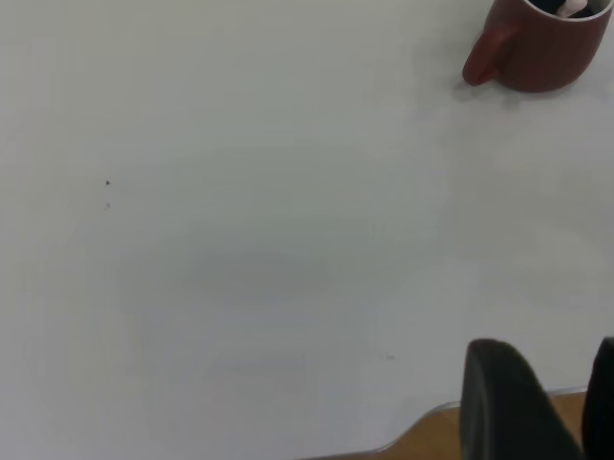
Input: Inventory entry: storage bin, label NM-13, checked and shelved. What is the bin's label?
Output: NM-13
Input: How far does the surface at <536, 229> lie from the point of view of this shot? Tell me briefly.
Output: 20.2 inches, roughly.
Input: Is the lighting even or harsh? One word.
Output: Even
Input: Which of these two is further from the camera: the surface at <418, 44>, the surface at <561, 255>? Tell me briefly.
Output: The surface at <418, 44>.
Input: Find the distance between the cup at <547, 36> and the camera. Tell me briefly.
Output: The depth is 19.8 inches.
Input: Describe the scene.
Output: A mostly bare, pale tabletop fills the view, with a dark red cup with a handle cut off at the top right corner. Something whitish is inside the cup. Black gripper fingers show at the bottom right, near a brown area past the table's edge.
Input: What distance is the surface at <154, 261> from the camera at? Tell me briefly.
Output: Close to 19.7 inches.
